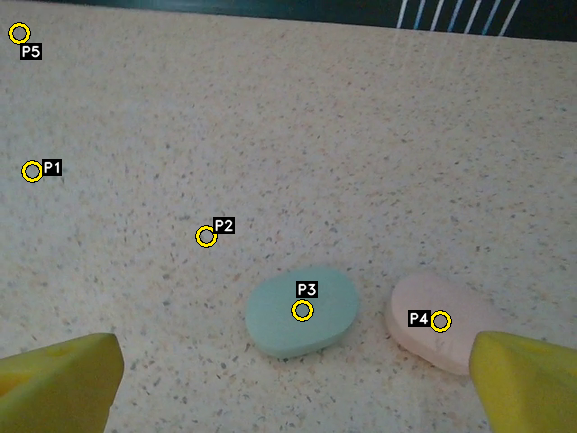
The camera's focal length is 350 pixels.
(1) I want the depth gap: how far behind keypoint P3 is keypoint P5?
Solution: 20.2 cm.
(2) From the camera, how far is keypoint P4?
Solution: 17.6 cm.
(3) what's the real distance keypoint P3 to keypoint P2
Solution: 9.0 cm.
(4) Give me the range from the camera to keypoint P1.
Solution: 26.6 cm.
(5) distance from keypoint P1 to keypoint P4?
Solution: 29.9 cm.
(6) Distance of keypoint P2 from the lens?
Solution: 23.4 cm.
